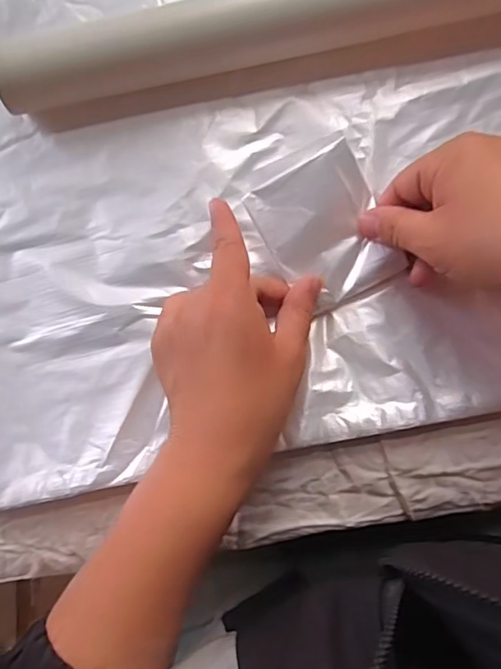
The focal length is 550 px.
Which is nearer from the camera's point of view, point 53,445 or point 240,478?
point 240,478

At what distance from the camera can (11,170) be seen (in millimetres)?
333

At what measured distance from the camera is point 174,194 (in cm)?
32.1

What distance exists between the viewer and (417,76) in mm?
319

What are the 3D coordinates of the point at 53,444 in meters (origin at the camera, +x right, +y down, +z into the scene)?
(-0.117, 0.065, 0.316)

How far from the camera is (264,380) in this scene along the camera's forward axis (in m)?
0.264

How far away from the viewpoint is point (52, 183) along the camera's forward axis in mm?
329

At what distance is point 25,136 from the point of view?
1.095 ft

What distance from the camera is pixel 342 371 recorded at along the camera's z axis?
312mm

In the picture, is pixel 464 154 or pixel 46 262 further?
pixel 46 262

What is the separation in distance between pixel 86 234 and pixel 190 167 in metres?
0.075

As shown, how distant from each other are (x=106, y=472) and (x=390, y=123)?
25.5cm

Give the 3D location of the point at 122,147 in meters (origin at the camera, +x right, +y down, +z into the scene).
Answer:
(-0.078, -0.113, 0.326)

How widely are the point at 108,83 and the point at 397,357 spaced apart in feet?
0.752

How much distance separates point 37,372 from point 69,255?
0.074 meters

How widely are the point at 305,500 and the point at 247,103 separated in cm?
23.3

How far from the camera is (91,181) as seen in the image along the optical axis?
326 millimetres

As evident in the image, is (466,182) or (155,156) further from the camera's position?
(155,156)

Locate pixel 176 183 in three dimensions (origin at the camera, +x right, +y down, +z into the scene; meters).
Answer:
(-0.045, -0.089, 0.321)

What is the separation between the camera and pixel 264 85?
12.92 inches
